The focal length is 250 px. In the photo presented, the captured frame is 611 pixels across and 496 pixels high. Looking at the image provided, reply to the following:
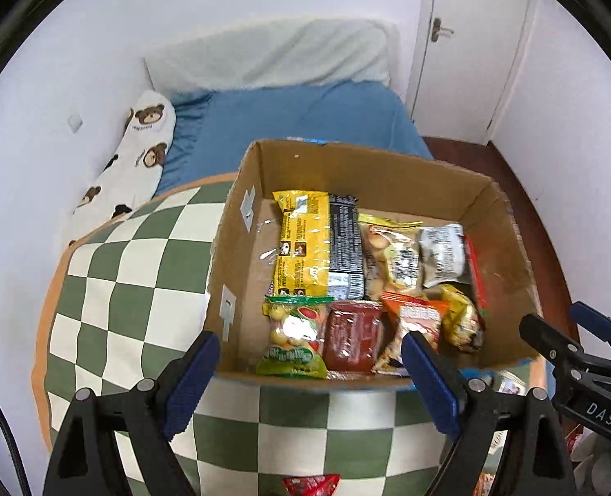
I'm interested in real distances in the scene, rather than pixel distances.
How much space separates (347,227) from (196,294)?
204mm

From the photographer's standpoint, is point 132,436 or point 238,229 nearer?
point 132,436

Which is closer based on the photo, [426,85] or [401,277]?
[401,277]

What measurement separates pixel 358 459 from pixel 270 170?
37.1cm

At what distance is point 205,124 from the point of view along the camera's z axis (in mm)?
1113

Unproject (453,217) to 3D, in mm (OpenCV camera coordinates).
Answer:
(239, -52, 352)

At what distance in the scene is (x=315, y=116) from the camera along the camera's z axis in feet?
3.558

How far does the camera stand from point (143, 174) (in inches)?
35.42

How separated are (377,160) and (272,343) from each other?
0.240m

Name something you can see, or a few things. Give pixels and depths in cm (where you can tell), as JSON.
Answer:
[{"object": "open cardboard box", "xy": [389, 165], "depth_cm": 28.7}, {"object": "bear-print pillow", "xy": [140, 157], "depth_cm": 92.6}, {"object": "small red packet", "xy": [309, 490]}, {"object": "yellow pack", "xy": [301, 247], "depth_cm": 28.1}, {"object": "green-and-white checkered cloth", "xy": [144, 271], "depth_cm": 29.9}, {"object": "blue sheet", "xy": [299, 120], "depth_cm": 107.2}]

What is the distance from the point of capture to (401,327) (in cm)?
23.7

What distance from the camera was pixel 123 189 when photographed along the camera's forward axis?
2.724 feet

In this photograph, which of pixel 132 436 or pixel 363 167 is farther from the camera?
pixel 363 167

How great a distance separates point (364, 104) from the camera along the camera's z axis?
3.702 ft

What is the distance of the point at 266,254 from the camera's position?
12.35 inches

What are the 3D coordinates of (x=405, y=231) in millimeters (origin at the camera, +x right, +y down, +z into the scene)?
(126, -21, 299)

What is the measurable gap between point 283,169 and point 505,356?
36.6 centimetres

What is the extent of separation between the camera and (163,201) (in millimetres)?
411
